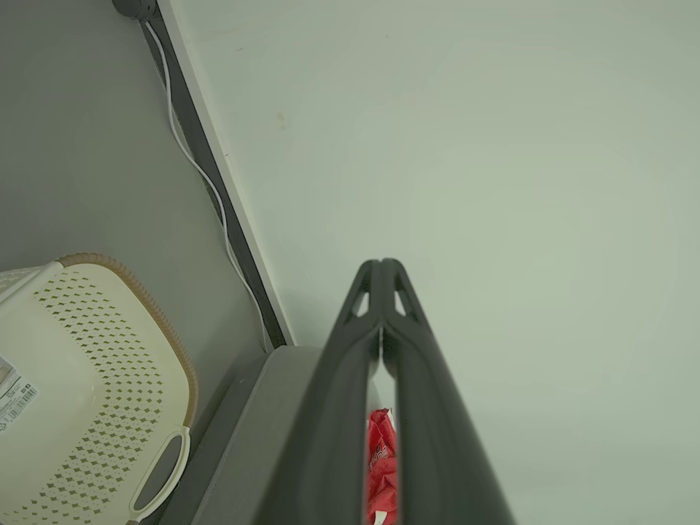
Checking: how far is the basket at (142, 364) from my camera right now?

0.46 m

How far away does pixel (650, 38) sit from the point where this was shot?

0.41 m

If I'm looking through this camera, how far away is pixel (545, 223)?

0.59 m

